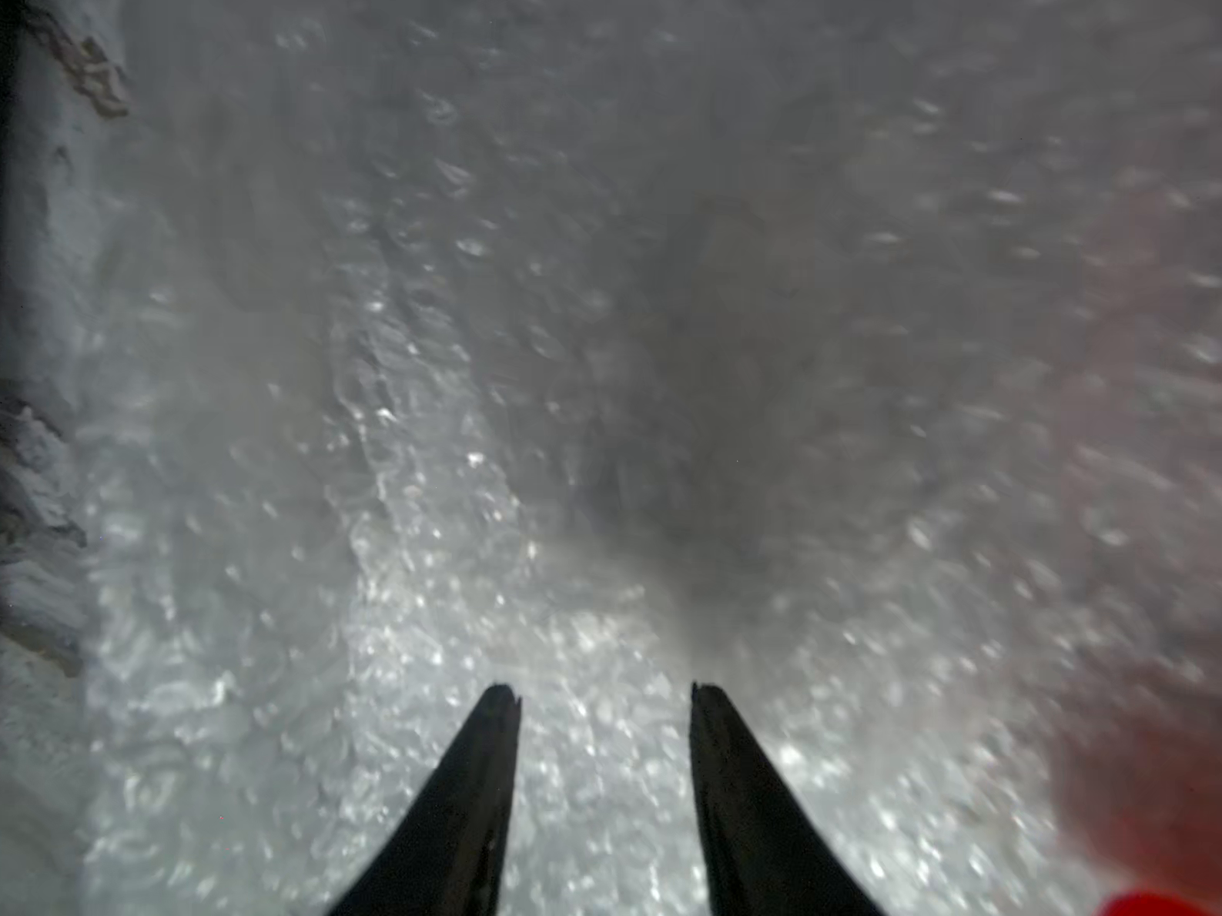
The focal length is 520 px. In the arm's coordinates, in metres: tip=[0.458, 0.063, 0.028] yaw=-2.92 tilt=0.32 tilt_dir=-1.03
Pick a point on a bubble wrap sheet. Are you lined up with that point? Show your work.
Bubble wrap sheet: pixel (789, 349)
Spot straight below the gripper: (616, 670)
Error right in the image ≈ 0.032 m
Error up in the image ≈ 0.064 m
Image right, in the arm's axes = (cos(yaw), sin(yaw)) = (cos(-2.92), sin(-2.92)) = (-0.976, -0.220)
Image up, in the arm's axes = (-sin(yaw), cos(yaw)) = (0.220, -0.976)
Move = error right · image right + error up · image up = 0.032 · (-0.976, -0.220) + 0.064 · (0.220, -0.976) = (-0.017, -0.070) m
Target = tip + move = (0.458, 0.063) + (-0.017, -0.070) = (0.441, -0.007) m
Length of the move = √((-0.017)² + (-0.070)²) = 0.072 m
Lined up (within 0.02 m)? 0.072 ≥ 0.02, so no
